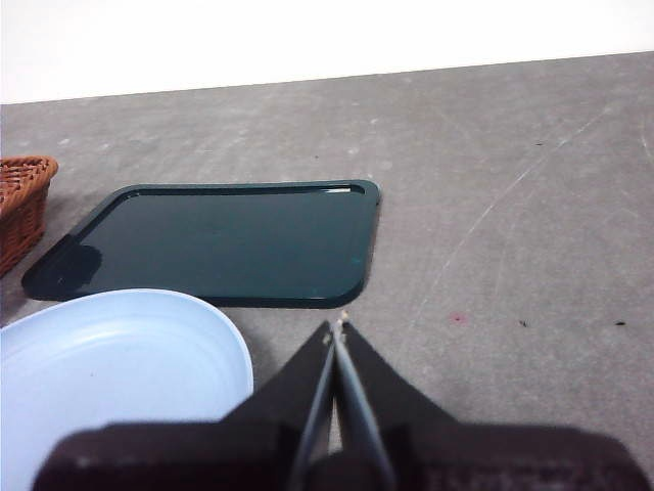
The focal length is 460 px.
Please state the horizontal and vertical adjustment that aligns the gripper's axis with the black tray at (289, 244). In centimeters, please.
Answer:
Go 3.5 cm left and 5.7 cm down.
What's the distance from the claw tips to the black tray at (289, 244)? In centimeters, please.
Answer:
My estimate: 22.7 cm.
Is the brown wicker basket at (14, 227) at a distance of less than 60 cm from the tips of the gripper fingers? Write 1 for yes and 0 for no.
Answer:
1
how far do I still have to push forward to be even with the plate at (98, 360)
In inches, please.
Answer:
5.1 in ahead.
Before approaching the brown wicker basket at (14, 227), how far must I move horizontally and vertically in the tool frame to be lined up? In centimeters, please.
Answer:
Shift 25.5 cm left and 4.9 cm down.
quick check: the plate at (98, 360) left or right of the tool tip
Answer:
Confirmed: left.
